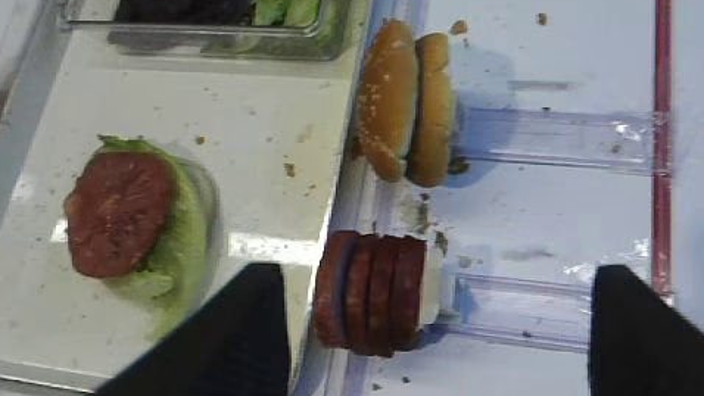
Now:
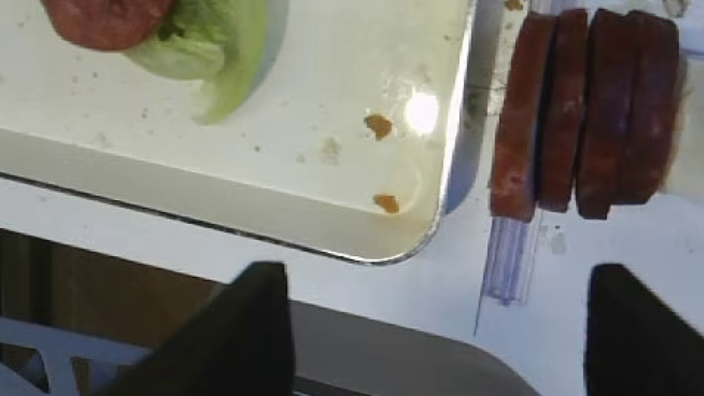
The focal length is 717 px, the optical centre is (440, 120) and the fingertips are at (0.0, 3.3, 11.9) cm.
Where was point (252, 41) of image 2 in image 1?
[192, 277]
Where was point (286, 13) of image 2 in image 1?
[216, 267]
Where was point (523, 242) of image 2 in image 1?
out of view
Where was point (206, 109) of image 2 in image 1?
[154, 329]
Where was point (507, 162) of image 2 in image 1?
[323, 288]
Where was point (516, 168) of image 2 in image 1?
[327, 291]
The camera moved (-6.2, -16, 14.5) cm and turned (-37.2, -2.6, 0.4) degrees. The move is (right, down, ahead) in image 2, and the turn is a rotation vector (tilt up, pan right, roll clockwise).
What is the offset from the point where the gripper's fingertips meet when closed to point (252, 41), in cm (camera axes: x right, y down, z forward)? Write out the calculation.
Match in image 1: (192, 277)
Lens distortion: small
Corrected for the turn = (192, 277) rotated by (37.2, 2.6, -0.4) degrees = (211, -209)
Shift in y = -209 - 41 = -250 px
Pixels from centre = -209 - 120 = -329 px
Depth = (focal length · move down - pixels from centre · move ahead) / shift = (717 · (-16) - (-329) · 14.5) / (-250) = (-11472 - (-4770.5)) / (-250) = -6701.5 / (-250) = 26.8 cm
Right of the camera = (x - centre x) · depth / focal length = (252 - 440) · 26.8 / 717 = -7.0 cm
Down from the camera = (y - centre y) · depth / focal length = (41 - 120) · 26.8 / 717 = -3.0 cm
From the fingertips = (right, down, depth) - fingertips = (-7.0, -3.0, 26.8) - (0.0, 3.3, 11.9) = (-7.0, -6.3, 14.9) cm
Is that point where the fingertips would close? no
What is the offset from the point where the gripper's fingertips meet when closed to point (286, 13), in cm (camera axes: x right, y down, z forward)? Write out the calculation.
Match in image 1: (216, 267)
Lens distortion: small
Corrected for the turn = (216, 267) rotated by (37.2, 2.6, -0.4) degrees = (234, -221)
Shift in y = -221 - 13 = -234 px
Pixels from centre = -221 - 120 = -341 px
Depth = (focal length · move down - pixels from centre · move ahead) / shift = (717 · (-16) - (-341) · 14.5) / (-234) = (-11472 - (-4944.5)) / (-234) = -6527.5 / (-234) = 27.9 cm
Right of the camera = (x - centre x) · depth / focal length = (286 - 440) · 27.9 / 717 = -6.0 cm
Down from the camera = (y - centre y) · depth / focal length = (13 - 120) · 27.9 / 717 = -4.2 cm
From the fingertips = (right, down, depth) - fingertips = (-6.0, -4.2, 27.9) - (0.0, 3.3, 11.9) = (-6.0, -7.5, 16.0) cm
Is that point where the fingertips would close? no
